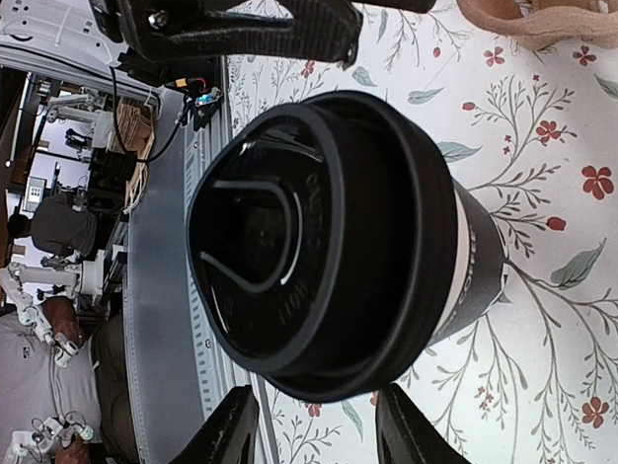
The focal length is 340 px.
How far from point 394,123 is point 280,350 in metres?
0.055

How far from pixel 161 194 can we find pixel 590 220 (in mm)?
597

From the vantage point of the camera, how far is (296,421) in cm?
23.6

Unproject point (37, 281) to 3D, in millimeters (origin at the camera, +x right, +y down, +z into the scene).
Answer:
(-823, 154, 782)

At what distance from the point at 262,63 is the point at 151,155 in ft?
1.402

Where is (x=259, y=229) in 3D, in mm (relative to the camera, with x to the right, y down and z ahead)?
(-13, -1, 91)

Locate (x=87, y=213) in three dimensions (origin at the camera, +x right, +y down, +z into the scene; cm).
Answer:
(-180.2, -14.3, 233.1)

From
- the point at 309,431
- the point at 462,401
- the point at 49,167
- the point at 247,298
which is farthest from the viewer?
the point at 49,167

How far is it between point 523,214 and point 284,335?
13.4 centimetres

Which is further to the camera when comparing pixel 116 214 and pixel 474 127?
pixel 116 214

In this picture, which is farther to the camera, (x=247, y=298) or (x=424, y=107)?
(x=424, y=107)

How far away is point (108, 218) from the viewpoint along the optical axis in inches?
106.68

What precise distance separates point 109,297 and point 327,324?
1.072m

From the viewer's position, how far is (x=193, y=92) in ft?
1.513

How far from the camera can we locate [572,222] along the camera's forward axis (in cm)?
12.2

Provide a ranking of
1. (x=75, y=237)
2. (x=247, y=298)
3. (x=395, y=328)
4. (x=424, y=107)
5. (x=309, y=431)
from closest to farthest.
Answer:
(x=395, y=328) < (x=247, y=298) < (x=424, y=107) < (x=309, y=431) < (x=75, y=237)

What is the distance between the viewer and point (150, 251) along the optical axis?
1.859 feet

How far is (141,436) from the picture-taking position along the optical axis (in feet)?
1.807

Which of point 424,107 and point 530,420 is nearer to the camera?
point 530,420

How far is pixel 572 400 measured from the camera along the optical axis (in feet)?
0.350

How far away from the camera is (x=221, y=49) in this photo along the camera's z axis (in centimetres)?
8.8

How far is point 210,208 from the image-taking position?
10.1 cm

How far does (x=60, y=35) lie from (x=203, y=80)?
22.4 centimetres
